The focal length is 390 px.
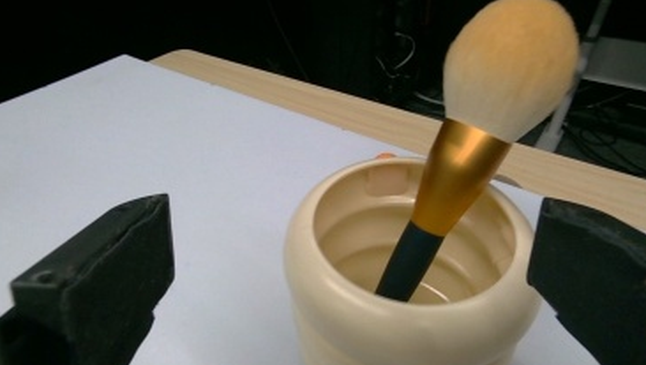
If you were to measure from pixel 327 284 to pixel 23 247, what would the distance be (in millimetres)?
271

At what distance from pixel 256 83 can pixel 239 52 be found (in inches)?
34.70

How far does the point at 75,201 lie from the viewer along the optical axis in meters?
0.32

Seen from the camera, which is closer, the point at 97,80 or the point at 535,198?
the point at 535,198

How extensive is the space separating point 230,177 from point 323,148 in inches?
3.53

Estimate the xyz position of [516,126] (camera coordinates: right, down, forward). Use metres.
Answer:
(0.070, -0.021, 0.141)

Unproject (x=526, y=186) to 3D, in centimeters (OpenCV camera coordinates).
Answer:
(17.5, 0.3, 33.4)

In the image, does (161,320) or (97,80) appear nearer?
(161,320)

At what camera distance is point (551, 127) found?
145.8 cm

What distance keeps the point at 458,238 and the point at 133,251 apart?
175 mm

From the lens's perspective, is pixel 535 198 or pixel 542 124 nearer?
pixel 535 198

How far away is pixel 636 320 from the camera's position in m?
0.07

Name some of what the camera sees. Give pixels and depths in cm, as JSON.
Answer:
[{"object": "brush", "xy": [458, 157], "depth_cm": 15.1}, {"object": "cup", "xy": [412, 320], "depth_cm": 12.5}]

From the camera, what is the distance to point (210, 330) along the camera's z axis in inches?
8.85

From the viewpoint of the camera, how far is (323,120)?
43.3 centimetres

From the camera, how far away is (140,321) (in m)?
0.07

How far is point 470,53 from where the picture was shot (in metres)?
0.14

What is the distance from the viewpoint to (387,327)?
0.414 feet
